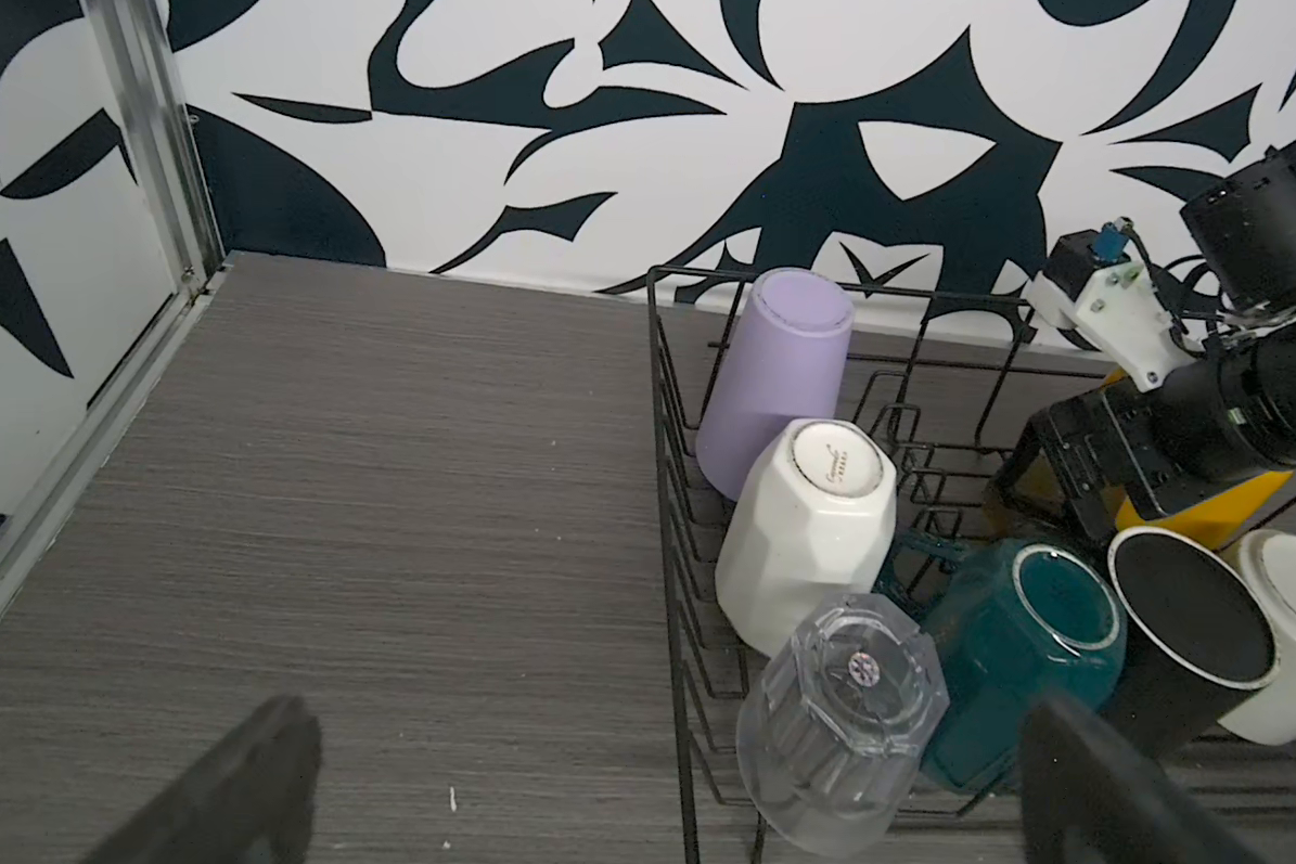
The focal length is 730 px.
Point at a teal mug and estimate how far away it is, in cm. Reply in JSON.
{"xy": [1027, 622], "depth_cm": 30.4}
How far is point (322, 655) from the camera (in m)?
0.377
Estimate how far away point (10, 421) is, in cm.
44.2
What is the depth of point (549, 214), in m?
0.618
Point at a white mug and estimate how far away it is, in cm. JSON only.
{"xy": [810, 532], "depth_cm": 33.4}
